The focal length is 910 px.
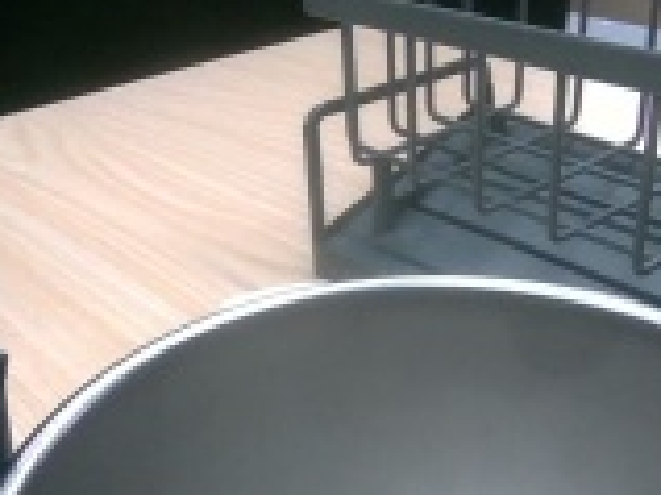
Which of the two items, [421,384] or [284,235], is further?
[284,235]

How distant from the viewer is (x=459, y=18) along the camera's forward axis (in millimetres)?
244

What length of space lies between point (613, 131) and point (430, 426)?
37.1 cm

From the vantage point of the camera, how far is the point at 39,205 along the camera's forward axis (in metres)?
0.410

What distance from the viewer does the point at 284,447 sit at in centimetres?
11.1

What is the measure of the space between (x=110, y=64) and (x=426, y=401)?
1.045 meters

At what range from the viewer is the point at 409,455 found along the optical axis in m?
0.117

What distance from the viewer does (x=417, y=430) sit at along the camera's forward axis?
11.6 cm

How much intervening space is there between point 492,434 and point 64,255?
0.919 feet

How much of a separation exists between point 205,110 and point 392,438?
0.419m

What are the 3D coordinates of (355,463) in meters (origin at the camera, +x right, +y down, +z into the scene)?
(0.003, 0.028, 0.116)

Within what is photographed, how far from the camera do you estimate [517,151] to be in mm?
328

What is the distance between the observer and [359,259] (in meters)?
0.313

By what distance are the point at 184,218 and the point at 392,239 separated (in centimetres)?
11.0

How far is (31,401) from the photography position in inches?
10.83

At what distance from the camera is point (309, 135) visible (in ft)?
1.040

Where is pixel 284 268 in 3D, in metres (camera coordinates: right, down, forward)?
(-0.017, 0.008, 0.342)

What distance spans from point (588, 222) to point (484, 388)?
0.166m

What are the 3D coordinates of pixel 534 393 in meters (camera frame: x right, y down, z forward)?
(0.025, 0.018, 0.110)
